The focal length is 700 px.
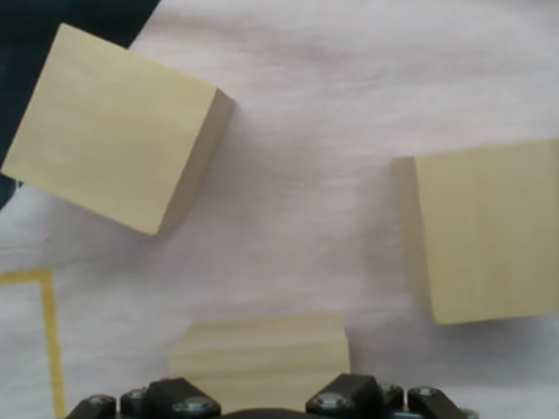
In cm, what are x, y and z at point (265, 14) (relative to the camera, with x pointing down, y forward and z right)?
(-8.4, 29.7, -0.6)

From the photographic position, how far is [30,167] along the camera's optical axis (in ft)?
0.817

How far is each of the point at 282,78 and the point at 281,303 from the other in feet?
0.322

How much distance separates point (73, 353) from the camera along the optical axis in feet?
1.023

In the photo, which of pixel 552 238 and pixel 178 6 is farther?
pixel 178 6

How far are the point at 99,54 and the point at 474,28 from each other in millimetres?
154

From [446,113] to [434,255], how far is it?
79 millimetres

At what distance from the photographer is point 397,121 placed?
29.8 cm

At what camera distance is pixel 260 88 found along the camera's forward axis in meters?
0.300

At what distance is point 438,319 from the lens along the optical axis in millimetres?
246

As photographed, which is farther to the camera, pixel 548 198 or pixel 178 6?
pixel 178 6

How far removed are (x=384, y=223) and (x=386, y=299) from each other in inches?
1.30

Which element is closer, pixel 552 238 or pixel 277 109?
pixel 552 238

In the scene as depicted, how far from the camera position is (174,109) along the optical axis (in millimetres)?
246

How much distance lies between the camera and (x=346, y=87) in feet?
0.978

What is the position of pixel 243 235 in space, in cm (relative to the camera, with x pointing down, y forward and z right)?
(1.1, 30.5, -1.6)

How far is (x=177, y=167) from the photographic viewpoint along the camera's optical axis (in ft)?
0.810

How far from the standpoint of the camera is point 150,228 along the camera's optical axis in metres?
0.248

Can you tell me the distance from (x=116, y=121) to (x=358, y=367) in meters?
0.148

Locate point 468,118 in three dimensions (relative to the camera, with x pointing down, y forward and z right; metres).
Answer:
(-0.039, 0.296, 0.080)

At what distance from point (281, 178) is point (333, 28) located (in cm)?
6.8
